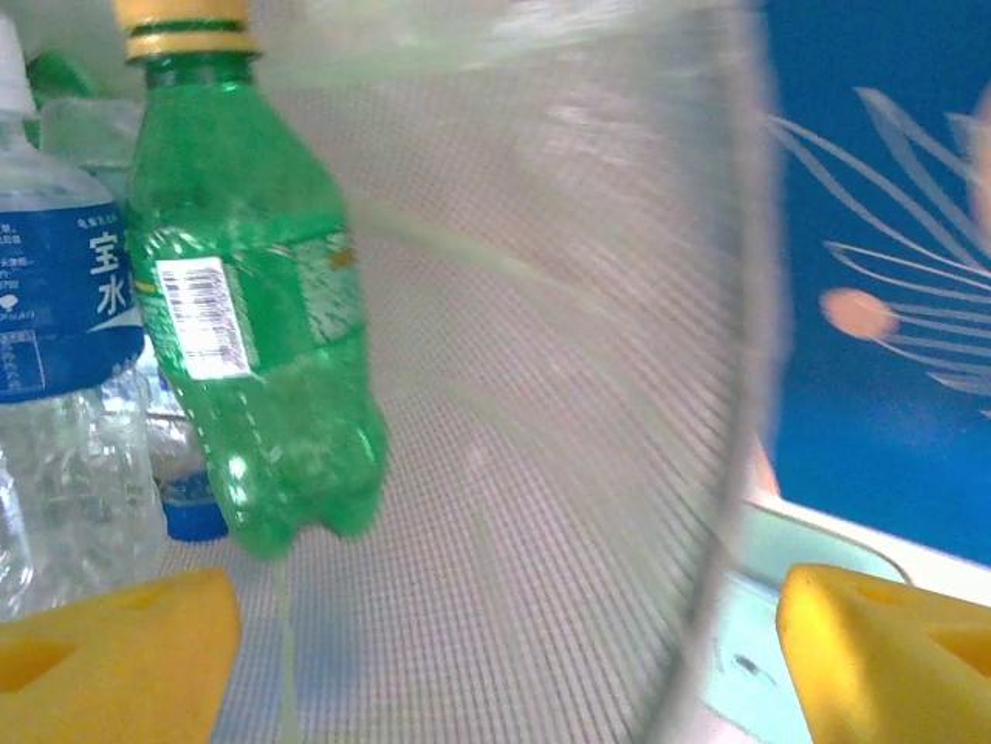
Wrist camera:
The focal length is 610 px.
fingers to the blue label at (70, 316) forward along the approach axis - 0.07 meters.
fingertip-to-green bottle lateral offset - 0.07 meters left.
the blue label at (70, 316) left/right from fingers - 0.11 meters left.
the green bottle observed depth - 0.15 meters.
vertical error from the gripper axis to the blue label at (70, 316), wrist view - 0.02 meters up.
